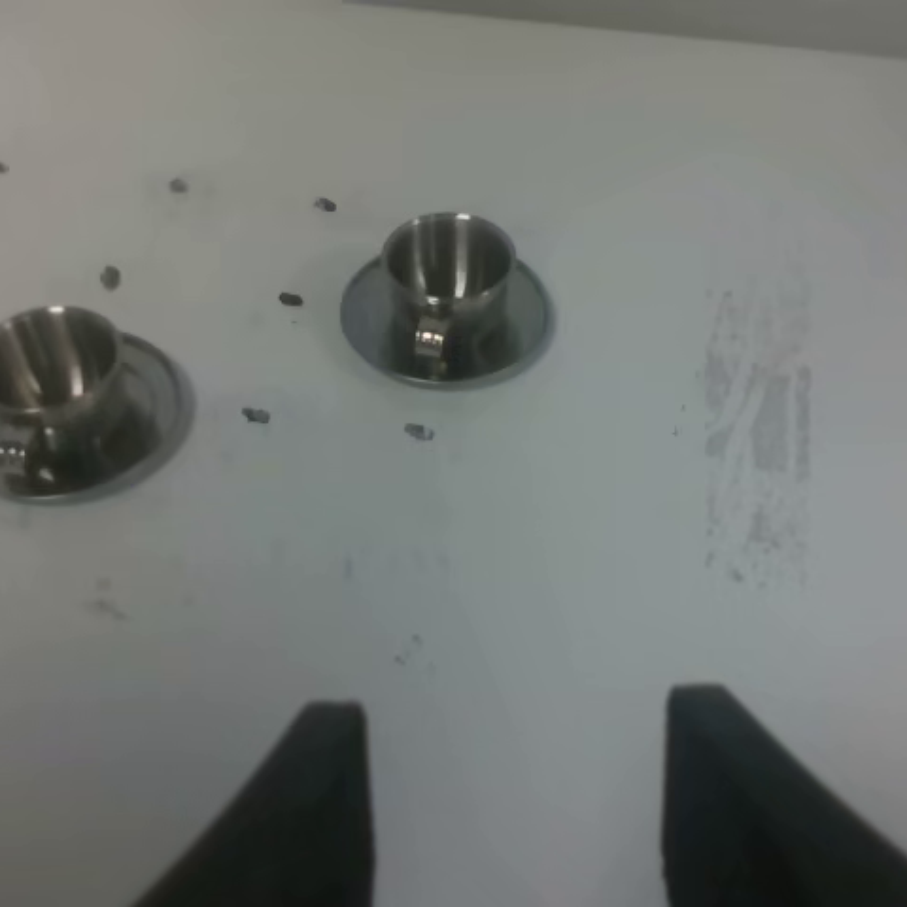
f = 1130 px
- What's the grasp width for the small steel teacup at (448,263)?
- Approximately 5.8 cm
- What distance separates the small steel teacup at (448,263) from the camera?
- Approximately 51.1 cm
